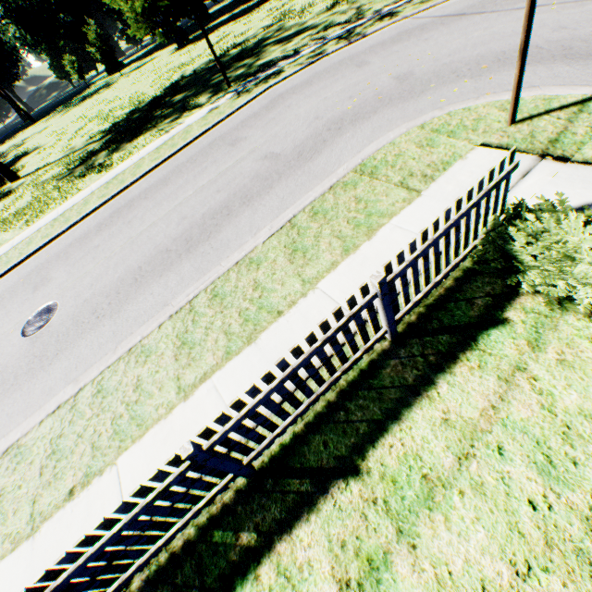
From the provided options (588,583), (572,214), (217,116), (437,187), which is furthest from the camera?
(217,116)

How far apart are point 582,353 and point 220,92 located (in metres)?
18.8

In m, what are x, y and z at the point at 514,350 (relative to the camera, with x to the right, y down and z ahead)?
(2.53, 0.62, 3.42)

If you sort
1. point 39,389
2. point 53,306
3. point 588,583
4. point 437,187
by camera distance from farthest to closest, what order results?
1. point 53,306
2. point 39,389
3. point 437,187
4. point 588,583

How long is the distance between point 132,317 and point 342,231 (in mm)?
4908

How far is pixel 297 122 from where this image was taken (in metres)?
9.73

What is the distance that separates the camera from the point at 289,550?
3064mm

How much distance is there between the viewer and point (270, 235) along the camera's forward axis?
20.8 feet

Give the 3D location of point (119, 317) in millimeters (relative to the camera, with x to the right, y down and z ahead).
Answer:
(-4014, 495, 6742)

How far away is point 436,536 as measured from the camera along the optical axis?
2.73 meters

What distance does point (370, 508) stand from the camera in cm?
303

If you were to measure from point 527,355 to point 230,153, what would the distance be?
33.4 ft

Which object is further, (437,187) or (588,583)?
(437,187)

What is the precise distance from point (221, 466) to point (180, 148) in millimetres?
12990

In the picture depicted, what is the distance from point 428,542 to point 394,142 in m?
7.09

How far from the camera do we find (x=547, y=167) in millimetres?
4707

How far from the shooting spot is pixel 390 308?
3.52 meters

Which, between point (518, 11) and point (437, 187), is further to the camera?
point (518, 11)

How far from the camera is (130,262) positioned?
8133mm

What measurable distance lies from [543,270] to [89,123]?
119 ft

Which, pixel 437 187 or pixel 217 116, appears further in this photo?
pixel 217 116

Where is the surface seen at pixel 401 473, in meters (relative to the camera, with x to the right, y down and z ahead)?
(1.11, 1.86, 3.11)

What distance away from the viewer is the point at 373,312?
11.5ft
